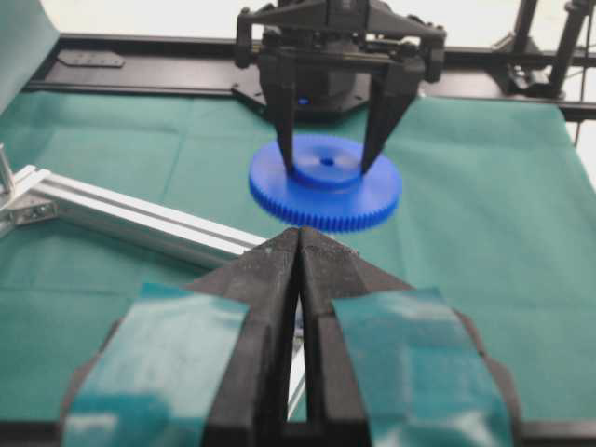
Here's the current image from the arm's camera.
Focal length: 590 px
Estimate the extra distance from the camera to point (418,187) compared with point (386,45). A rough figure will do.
21 cm.
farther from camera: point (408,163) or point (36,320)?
The more distant is point (408,163).
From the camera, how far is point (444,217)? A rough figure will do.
It's about 55 cm away.
